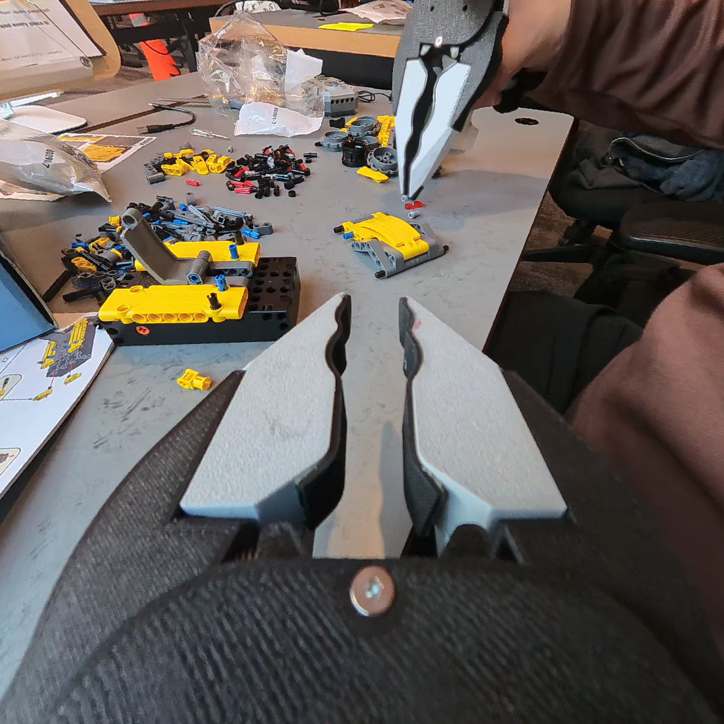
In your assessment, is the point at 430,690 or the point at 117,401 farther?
the point at 117,401

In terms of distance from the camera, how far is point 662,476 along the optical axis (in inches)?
7.25

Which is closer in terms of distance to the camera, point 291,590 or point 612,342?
point 291,590

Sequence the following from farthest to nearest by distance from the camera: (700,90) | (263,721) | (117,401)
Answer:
(700,90) → (117,401) → (263,721)

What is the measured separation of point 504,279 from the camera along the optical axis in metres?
0.27

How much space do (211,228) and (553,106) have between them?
0.33m

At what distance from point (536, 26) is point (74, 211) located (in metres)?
0.42

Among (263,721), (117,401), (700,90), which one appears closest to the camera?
(263,721)

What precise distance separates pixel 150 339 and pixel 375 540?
170 millimetres

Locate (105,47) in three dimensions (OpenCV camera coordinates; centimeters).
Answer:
(-34.3, -42.4, 47.5)

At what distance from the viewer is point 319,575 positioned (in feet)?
0.18

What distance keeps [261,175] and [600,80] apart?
1.070ft

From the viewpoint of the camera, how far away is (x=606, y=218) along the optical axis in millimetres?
866

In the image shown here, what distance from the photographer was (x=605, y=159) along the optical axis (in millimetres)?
874

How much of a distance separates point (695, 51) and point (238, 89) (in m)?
0.54

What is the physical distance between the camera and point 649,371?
20.3 cm

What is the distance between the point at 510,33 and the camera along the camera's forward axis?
258mm

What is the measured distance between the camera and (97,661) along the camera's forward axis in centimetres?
4.8

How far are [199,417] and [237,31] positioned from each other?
624 mm

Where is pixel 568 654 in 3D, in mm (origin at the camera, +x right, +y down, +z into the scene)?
(25, 35, 46)

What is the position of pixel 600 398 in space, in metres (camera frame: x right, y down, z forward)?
(0.166, 0.023, 0.250)

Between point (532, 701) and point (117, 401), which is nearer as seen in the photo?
point (532, 701)

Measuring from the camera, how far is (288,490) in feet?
0.23
